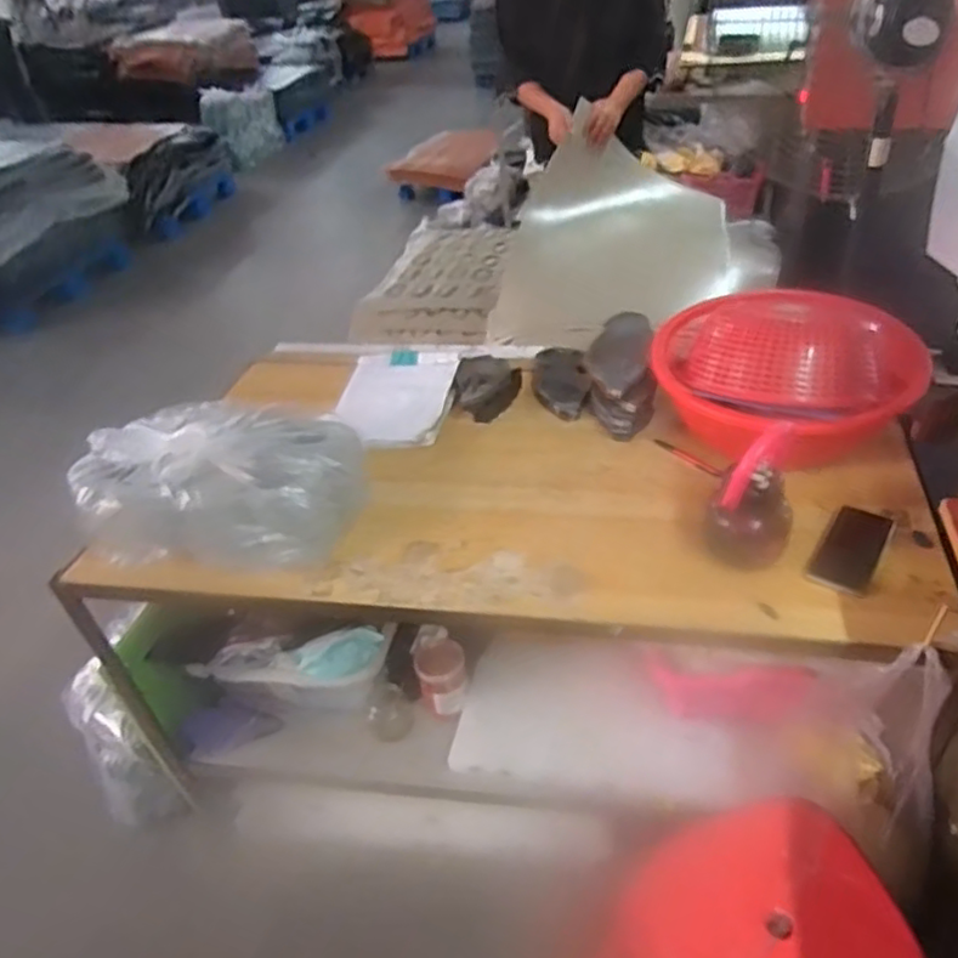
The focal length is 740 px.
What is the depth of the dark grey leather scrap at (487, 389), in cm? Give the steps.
Edge pixels: (453, 387), (520, 386)
Actual size across the view ≈ 12.0 cm
Size in the image = √((520 - 453)² + (387 - 386)²) = 67 px
Distance from the camera = focal length · actual size / size in the image = 740 · 12.0 / 67 = 132.5 cm
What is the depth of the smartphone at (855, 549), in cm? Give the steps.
Edge pixels: (865, 510), (835, 588)
Actual size across the view ≈ 11.4 cm
Size in the image = √((865 - 835)² + (588 - 510)²) = 84 px
Distance from the camera = focal length · actual size / size in the image = 740 · 11.4 / 84 = 100.4 cm
